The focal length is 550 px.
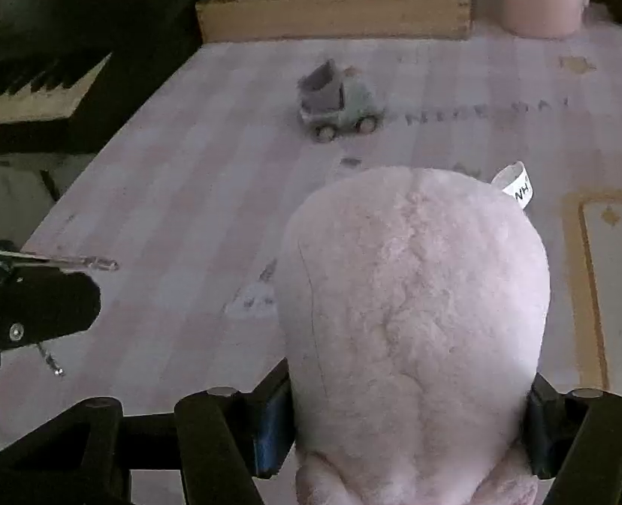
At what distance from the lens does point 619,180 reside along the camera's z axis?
0.318 meters

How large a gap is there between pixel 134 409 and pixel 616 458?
0.238m

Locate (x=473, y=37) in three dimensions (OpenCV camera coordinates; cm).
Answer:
(14.9, -20.4, 49.0)

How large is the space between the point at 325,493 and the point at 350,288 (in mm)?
40

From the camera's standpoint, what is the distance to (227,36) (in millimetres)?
561

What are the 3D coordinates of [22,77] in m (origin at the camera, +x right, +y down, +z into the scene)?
(-0.349, -0.200, 0.585)

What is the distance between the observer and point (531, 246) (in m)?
0.116

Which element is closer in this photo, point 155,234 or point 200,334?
point 200,334

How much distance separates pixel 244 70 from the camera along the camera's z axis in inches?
20.02

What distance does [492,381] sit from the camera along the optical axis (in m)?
0.098

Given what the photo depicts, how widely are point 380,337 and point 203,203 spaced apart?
11.09 inches

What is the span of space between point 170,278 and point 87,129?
24.3 centimetres

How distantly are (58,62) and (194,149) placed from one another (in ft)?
0.986

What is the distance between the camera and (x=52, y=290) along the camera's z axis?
0.157 metres

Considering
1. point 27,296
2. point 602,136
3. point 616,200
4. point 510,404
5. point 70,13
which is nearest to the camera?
point 510,404

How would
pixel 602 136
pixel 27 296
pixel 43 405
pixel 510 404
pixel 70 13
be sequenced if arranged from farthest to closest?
pixel 70 13 > pixel 602 136 > pixel 43 405 > pixel 27 296 > pixel 510 404

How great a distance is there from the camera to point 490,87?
0.419m

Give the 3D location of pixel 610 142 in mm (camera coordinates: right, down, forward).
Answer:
(206, -77, 347)

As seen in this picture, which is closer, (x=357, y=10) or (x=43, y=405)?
(x=43, y=405)

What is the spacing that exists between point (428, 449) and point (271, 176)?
29.9 cm

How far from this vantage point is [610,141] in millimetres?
347

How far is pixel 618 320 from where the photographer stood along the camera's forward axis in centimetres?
24.6

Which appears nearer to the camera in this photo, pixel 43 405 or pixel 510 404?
pixel 510 404
